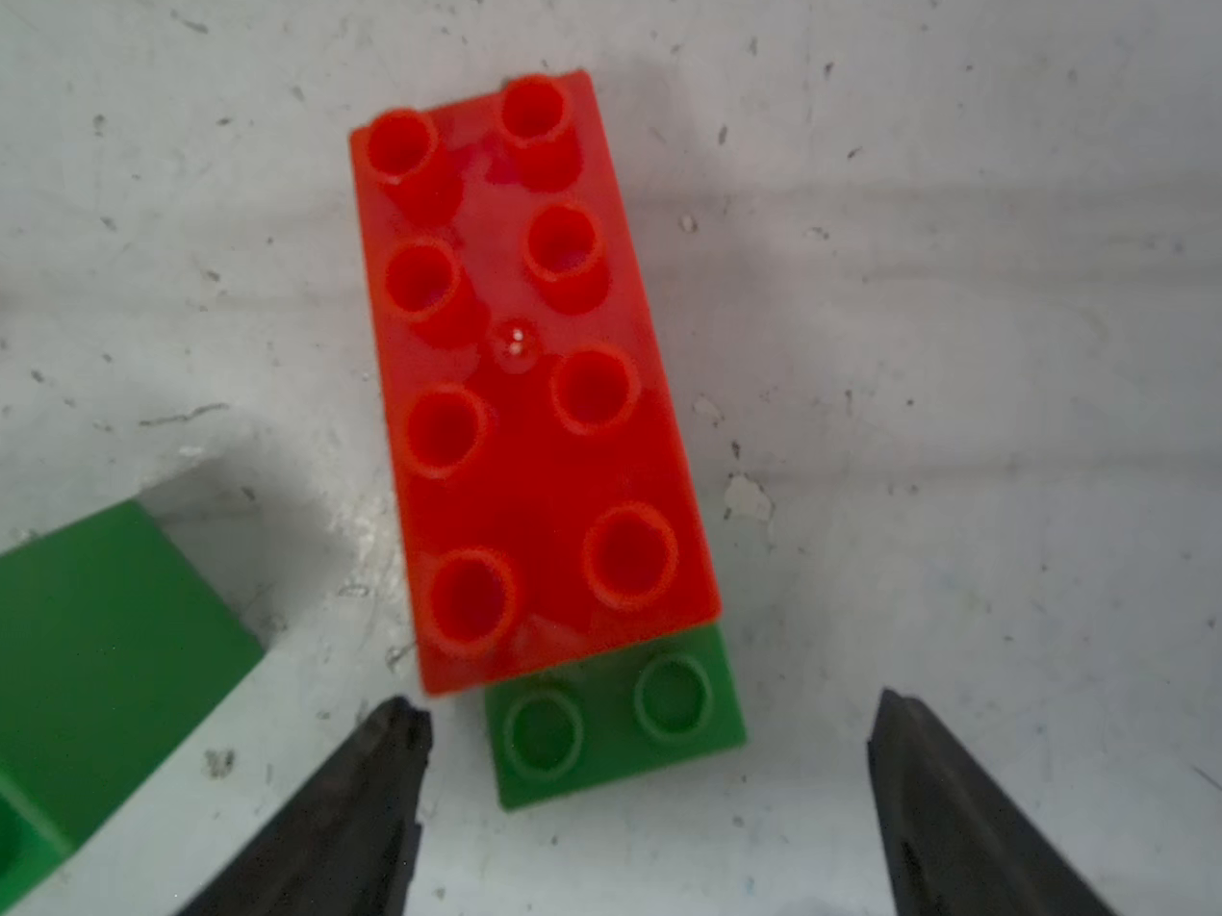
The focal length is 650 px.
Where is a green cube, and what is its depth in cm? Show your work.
Location: (618, 734)
Edge pixels: (492, 751), (734, 682)
Span in the image = √((734 − 492)² + (751 − 682)²) = 252 px
Real span ≈ 3.0 cm
Depth = focal length × real span / span in the image = 650 × 3.0 / 252 = 7.7 cm
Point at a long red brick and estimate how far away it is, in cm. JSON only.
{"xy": [533, 379], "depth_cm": 7.4}
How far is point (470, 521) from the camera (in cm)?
7.0
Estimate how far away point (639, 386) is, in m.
0.070
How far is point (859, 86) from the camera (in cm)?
10.2
